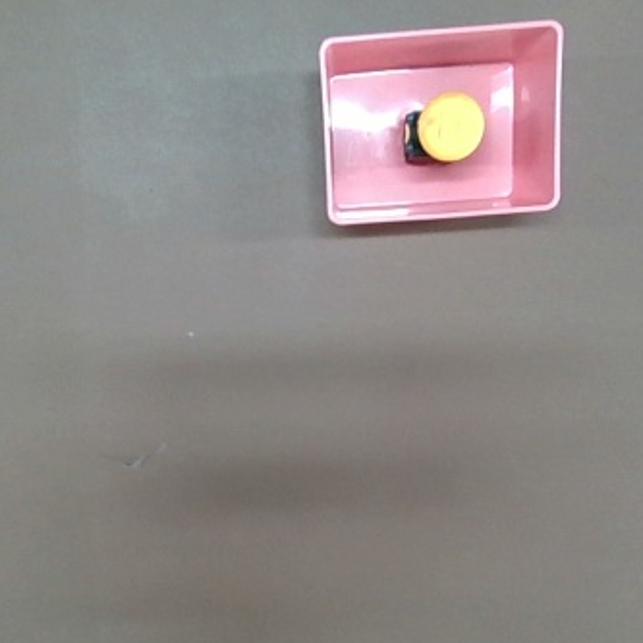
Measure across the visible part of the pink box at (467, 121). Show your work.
Physical size ≈ 15.2 cm
Edge pixels: (326, 131), (559, 115)
Apparent size = √((559 - 326)² + (131 - 115)²) = 234 px
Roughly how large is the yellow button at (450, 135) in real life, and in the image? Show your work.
Physical size ≈ 3.8 cm
Edge pixels: (450, 93), (450, 161)
Apparent size = 161 - 93 = 68 px
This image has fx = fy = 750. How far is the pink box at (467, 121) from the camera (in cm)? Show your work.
Depth = focal length · physical size / apparent size = 750 · 15.2 / 234 = 48.7 cm
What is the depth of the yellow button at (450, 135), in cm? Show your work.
Depth = focal length · physical size / apparent size = 750 · 3.8 / 68 = 41.9 cm
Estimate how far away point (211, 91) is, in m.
0.517
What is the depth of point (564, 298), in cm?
54.8
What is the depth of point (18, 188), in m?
0.534
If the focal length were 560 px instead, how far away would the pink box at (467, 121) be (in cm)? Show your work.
Depth = focal length · physical size / apparent size = 560 · 15.2 / 234 = 36.4 cm
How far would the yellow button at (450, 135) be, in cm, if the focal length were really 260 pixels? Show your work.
Depth = focal length · physical size / apparent size = 260 · 3.8 / 68 = 14.5 cm
